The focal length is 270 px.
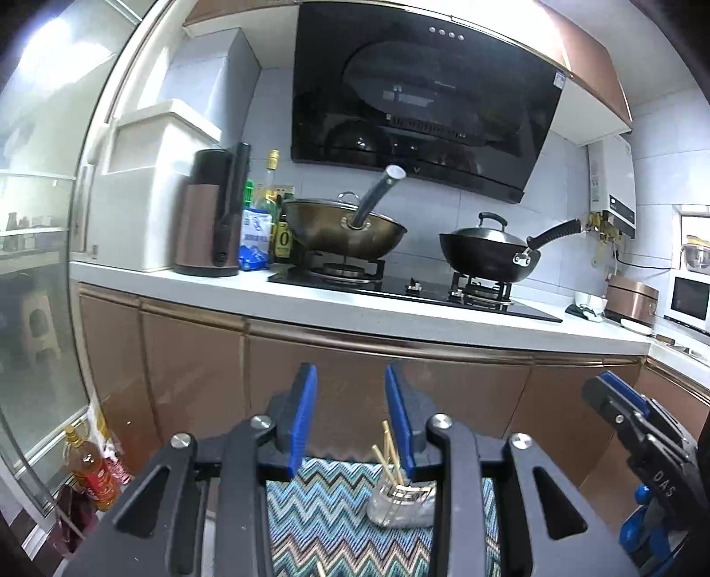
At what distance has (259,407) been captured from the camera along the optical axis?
1.575 feet

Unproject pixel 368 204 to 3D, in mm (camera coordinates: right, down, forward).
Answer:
(30, -170, 471)

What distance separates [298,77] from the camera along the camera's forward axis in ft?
2.057

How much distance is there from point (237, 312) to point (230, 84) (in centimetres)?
82.7

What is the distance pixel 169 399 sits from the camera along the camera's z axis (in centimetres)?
48.5

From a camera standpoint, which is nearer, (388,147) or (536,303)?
(388,147)

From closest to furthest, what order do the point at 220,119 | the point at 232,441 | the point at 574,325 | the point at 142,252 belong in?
1. the point at 232,441
2. the point at 142,252
3. the point at 574,325
4. the point at 220,119

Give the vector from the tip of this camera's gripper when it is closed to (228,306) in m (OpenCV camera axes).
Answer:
(-0.210, -0.021, 0.303)

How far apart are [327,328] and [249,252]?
0.343 metres

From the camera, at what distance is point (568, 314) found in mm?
766

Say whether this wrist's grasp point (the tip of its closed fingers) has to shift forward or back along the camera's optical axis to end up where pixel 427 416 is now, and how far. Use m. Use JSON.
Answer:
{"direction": "back", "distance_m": 0.046}

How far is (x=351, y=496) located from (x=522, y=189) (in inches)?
44.62

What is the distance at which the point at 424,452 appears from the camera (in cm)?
7.3

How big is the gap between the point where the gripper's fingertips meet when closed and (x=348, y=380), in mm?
352

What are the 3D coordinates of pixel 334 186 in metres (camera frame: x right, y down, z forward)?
(-0.062, -0.416, 0.948)

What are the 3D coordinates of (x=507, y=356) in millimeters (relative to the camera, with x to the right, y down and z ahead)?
(304, 113, 459)

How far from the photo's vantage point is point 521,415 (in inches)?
19.45

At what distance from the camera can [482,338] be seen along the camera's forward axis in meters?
0.444

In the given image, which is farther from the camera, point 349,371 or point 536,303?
point 536,303

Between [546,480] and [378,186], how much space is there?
16.33 inches

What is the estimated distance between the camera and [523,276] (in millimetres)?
661

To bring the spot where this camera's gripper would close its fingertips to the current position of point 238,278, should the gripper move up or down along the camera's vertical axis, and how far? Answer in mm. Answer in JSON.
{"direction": "up", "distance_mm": 74}

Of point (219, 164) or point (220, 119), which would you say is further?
point (220, 119)

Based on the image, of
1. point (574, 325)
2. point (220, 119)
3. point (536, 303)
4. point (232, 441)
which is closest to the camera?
point (232, 441)

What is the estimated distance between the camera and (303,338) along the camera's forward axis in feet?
1.473

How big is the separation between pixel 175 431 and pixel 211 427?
0.421 feet

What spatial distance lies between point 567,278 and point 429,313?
107.9 cm
